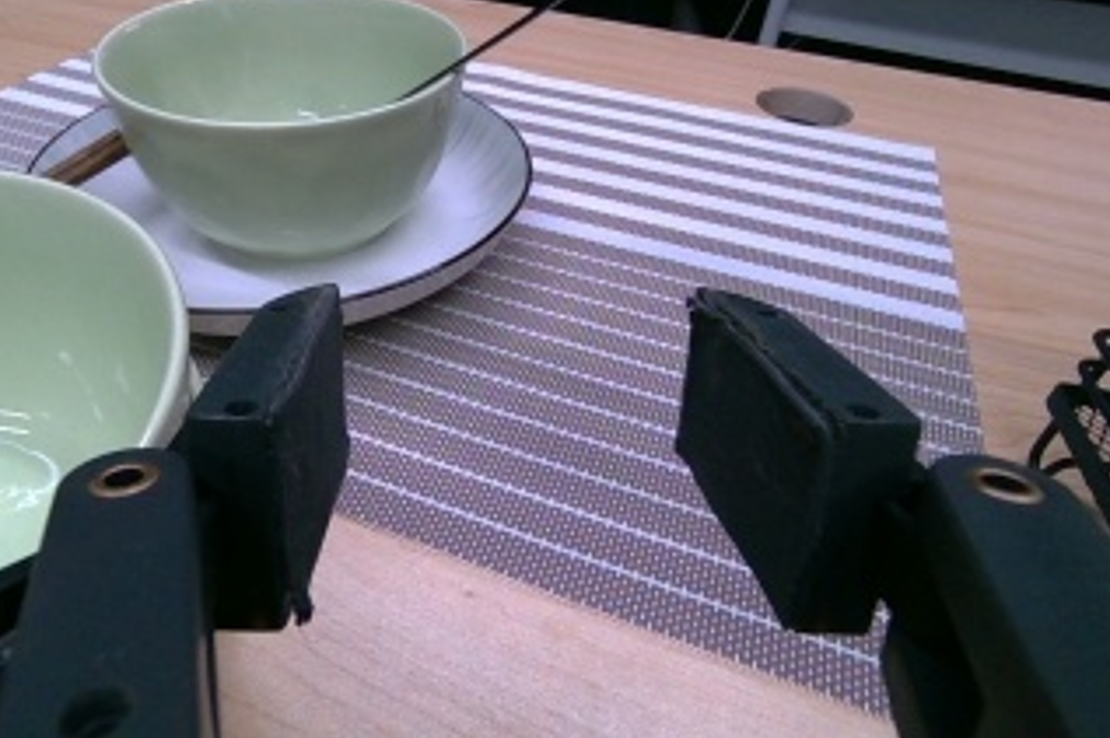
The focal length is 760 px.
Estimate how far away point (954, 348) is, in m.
0.254
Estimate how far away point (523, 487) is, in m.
0.205
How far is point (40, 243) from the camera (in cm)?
15.5
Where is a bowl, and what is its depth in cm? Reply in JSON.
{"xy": [257, 82], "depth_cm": 30.3}
